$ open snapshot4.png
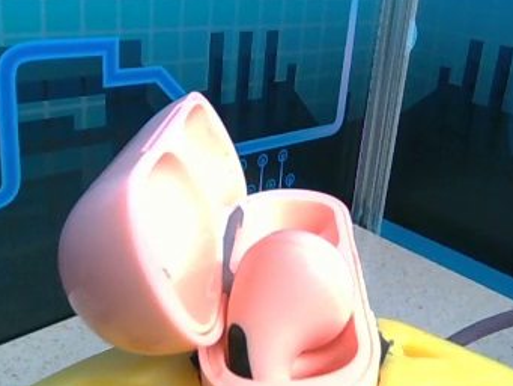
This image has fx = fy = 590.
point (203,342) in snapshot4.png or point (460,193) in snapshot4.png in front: point (203,342) in snapshot4.png
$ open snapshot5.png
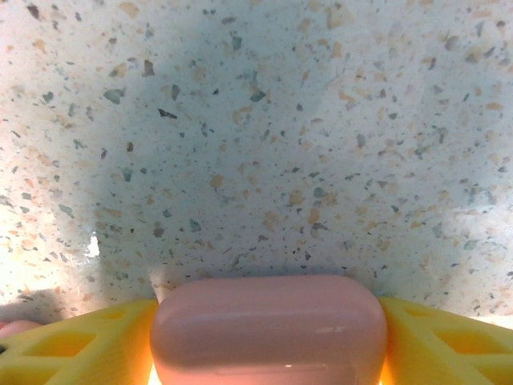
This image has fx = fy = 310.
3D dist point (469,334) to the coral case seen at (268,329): 4.5cm
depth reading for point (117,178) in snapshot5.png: 7.6cm
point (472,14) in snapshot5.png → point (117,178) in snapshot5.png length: 8.6cm
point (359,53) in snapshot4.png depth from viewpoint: 83.3cm
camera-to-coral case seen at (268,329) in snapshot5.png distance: 7.0cm
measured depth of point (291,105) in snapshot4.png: 77.4cm
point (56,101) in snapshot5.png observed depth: 6.9cm
